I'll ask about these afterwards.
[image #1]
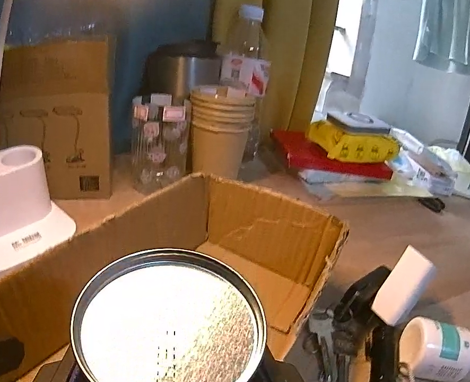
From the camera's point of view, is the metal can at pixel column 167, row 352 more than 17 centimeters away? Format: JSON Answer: {"value": false}
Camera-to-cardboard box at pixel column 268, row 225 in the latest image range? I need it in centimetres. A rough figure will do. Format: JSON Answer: {"value_cm": 26}
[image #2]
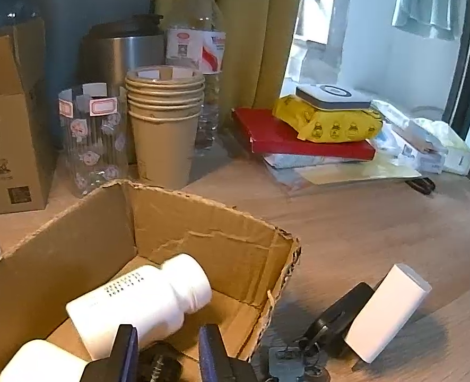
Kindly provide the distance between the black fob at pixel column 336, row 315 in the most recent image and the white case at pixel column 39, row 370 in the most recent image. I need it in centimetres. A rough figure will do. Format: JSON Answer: {"value_cm": 17}
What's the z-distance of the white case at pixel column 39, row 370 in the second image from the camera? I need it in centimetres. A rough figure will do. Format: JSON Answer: {"value_cm": 12}
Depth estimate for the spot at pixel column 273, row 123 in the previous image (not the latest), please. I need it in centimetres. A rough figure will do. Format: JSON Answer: {"value_cm": 51}
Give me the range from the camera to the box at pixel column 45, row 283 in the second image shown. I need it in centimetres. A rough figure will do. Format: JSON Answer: {"value_cm": 16}
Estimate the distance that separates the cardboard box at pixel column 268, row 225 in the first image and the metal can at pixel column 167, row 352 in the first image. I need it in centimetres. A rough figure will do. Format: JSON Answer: {"value_cm": 18}
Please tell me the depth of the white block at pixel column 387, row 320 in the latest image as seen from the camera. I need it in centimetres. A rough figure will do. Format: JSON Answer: {"value_cm": 17}
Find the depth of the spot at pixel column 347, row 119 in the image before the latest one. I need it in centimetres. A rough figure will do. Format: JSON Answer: {"value_cm": 45}
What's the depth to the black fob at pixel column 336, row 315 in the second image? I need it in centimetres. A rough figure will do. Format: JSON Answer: {"value_cm": 18}
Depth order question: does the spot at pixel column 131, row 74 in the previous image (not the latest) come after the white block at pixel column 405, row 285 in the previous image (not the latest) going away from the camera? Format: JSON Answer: {"value": true}
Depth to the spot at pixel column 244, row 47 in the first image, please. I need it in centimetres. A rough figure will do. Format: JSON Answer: {"value_cm": 40}
